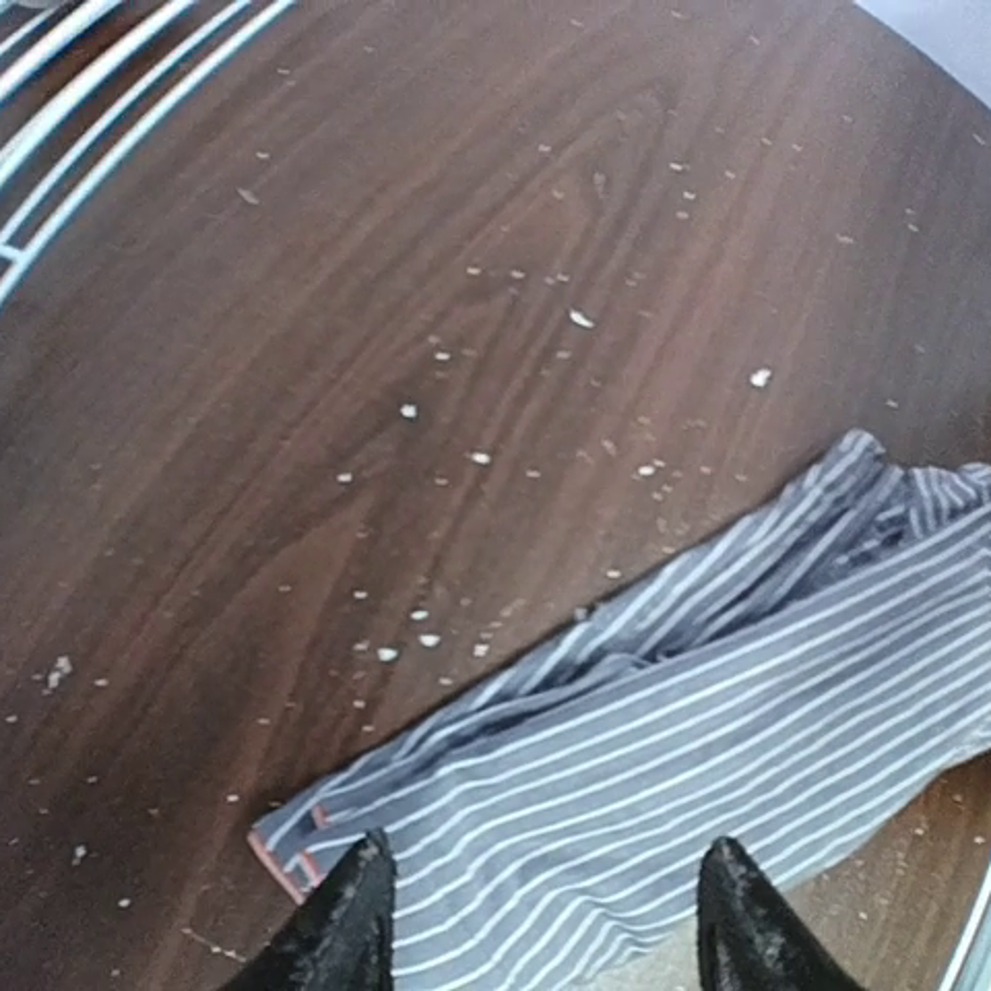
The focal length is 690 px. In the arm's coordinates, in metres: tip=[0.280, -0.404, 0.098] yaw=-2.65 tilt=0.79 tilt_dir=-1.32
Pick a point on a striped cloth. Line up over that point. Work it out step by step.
Striped cloth: at (744, 705)
Where the gripper would land: (475, 814)
Gap right in the image ≈ 0.076 m
Gap up in the image ≈ 0.029 m
Image right, in the arm's axes = (cos(yaw), sin(yaw)) = (cos(-2.65), sin(-2.65)) = (-0.882, -0.472)
Image up, in the arm's axes = (-sin(yaw), cos(yaw)) = (0.472, -0.882)
Move = gap right · image right + gap up · image up = 0.076 · (-0.882, -0.472) + 0.029 · (0.472, -0.882) = (-0.053, -0.061) m
New position = tip + move = (0.280, -0.404) + (-0.053, -0.061) = (0.227, -0.465) m
Length of the move = √((-0.053)² + (-0.061)²) = 0.081 m
Already lined up (within 0.02 m)? 0.081 ≥ 0.02, so no
